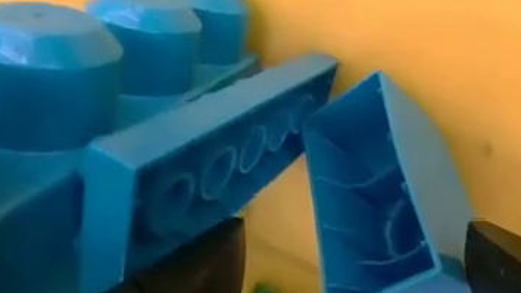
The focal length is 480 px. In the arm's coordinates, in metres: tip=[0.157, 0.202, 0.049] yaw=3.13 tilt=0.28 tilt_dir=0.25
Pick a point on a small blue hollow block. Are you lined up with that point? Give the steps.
Small blue hollow block: pixel (383, 208)
Spot straight below the gripper: (379, 177)
Offset right in the picture ≈ 0.002 m
Offset up in the picture ≈ -0.009 m
Picture right, in the arm's axes = (cos(yaw), sin(yaw)) = (cos(3.13), sin(3.13)) = (-1.000, 0.012)
Picture up, in the arm's axes = (-sin(yaw), cos(yaw)) = (-0.012, -1.000)
Move = offset right × picture right + offset up × picture up = 0.002 × (-1.000, 0.012) + (-0.009) × (-0.012, -1.000) = (-0.002, 0.009) m
New position = tip + move = (0.157, 0.202) + (-0.002, 0.009) = (0.155, 0.211) m
Distance to move = √((-0.002)² + 0.009²) = 0.009 m
Lined up (within 0.02 m)? 0.009 < 0.02, so yes
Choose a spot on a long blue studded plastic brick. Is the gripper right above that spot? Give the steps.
Long blue studded plastic brick: pixel (47, 111)
Spot straight below the gripper: (379, 177)
Offset right in the picture ≈ -0.047 m
Offset up in the picture ≈ 0.036 m
Picture right, in the arm's axes = (cos(yaw), sin(yaw)) = (cos(3.13), sin(3.13)) = (-1.000, 0.012)
Picture up, in the arm's axes = (-sin(yaw), cos(yaw)) = (-0.012, -1.000)
Move = offset right × picture right + offset up × picture up = -0.047 × (-1.000, 0.012) + 0.036 × (-0.012, -1.000) = (0.047, -0.037) m
New position = tip + move = (0.157, 0.202) + (0.047, -0.037) = (0.204, 0.165) m
Distance to move = √(0.047² + (-0.037)²) = 0.060 m
Lined up (within 0.02 m)? 0.060 ≥ 0.02, so no
